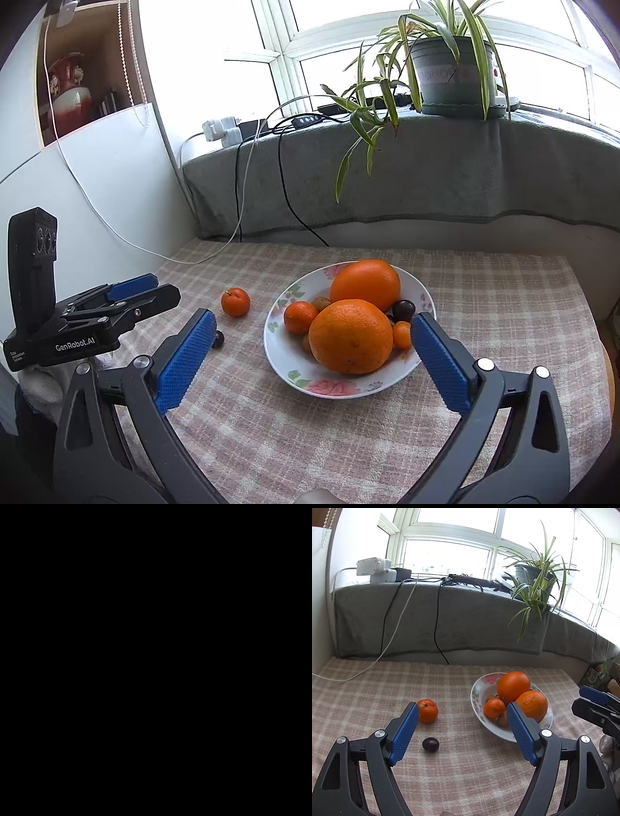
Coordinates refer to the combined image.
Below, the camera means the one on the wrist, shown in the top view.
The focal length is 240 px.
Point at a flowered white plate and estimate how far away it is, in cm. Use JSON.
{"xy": [332, 386], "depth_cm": 18.0}
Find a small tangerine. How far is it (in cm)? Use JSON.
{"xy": [299, 316], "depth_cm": 23.5}
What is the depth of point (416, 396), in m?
0.17
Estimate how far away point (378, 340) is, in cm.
17.0
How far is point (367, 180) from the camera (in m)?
0.35
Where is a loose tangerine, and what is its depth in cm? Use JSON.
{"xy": [235, 303], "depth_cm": 30.2}
